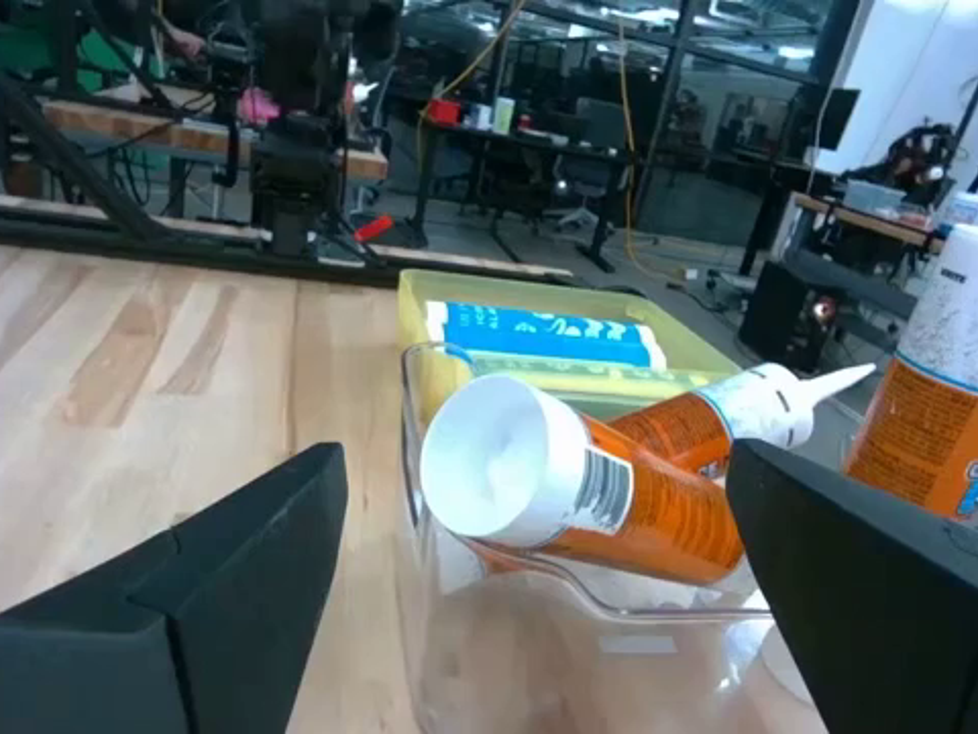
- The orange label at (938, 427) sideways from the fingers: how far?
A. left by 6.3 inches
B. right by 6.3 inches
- B.
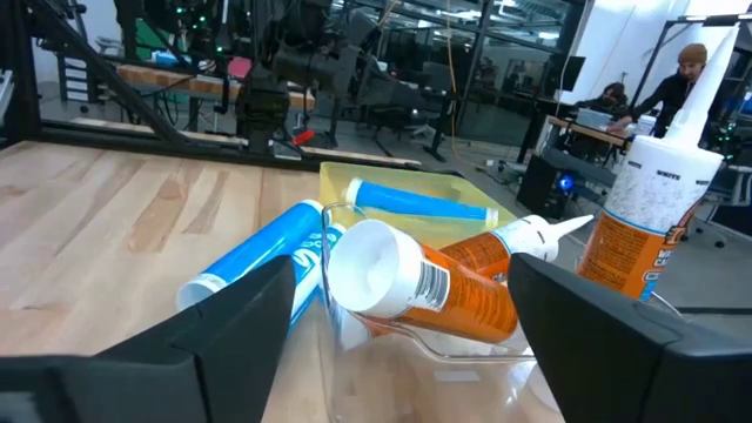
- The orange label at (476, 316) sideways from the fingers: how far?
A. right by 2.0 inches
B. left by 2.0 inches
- A.
